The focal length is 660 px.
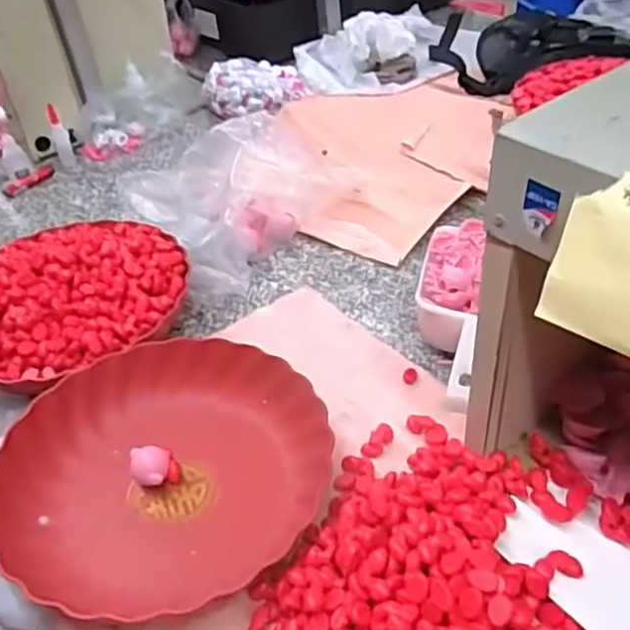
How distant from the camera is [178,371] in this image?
1.873ft

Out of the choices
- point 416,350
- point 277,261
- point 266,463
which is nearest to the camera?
point 266,463

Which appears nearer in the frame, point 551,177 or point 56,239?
point 551,177

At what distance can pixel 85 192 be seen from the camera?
89.3 cm

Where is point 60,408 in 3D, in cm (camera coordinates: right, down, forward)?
(-20.9, 7.7, 54.0)

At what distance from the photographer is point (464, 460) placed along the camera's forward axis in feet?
1.58

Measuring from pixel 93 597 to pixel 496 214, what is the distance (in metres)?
0.35

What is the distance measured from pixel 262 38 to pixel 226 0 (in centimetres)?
8.6

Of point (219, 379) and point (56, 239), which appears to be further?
point (56, 239)

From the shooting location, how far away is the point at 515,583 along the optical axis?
0.40 metres

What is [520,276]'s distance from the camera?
371 mm

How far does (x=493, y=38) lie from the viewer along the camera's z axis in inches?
42.88

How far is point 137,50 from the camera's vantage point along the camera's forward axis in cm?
103.2

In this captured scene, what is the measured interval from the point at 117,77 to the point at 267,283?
0.53m

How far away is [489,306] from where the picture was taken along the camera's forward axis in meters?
0.40

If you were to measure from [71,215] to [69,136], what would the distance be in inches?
6.43

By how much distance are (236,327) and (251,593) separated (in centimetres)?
27.5

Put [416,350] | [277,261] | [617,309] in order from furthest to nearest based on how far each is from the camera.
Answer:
[277,261] > [416,350] > [617,309]

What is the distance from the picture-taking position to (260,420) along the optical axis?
1.796 ft

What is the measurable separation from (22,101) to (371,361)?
25.46 inches

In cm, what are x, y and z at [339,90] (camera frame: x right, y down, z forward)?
(3.9, -35.0, 102.6)

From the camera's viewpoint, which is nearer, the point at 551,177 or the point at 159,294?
the point at 551,177

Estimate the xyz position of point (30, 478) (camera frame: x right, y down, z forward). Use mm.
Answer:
(-213, 122, 492)
